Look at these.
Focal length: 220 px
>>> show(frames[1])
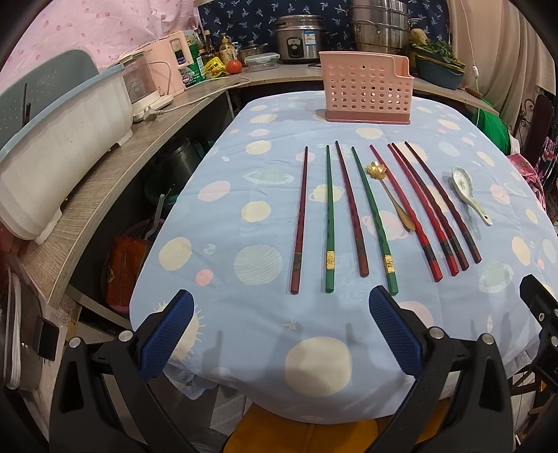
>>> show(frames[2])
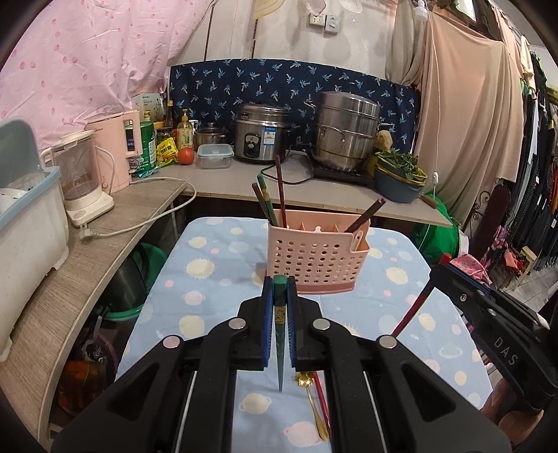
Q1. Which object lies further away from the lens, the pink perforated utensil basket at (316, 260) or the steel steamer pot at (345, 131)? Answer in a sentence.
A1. I think the steel steamer pot.

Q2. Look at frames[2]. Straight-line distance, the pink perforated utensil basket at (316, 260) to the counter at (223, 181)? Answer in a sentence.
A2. I'd say 0.499m.

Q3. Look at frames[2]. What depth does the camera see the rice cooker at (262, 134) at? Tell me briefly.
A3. Roughly 0.831m from the viewpoint.

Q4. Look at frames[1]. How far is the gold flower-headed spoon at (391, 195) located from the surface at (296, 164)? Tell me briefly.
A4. roughly 0.141m

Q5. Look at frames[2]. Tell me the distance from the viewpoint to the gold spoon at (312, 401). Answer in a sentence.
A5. The depth is 0.226m.

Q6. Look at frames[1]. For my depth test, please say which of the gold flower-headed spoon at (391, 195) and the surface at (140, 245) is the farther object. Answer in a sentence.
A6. I think the surface at (140, 245).

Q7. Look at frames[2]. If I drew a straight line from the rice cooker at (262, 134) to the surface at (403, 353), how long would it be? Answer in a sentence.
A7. The distance is about 0.892m.

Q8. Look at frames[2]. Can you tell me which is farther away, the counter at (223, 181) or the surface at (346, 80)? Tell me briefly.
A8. The surface at (346, 80), by depth.

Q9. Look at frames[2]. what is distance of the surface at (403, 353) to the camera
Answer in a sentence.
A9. It's 0.052m away.

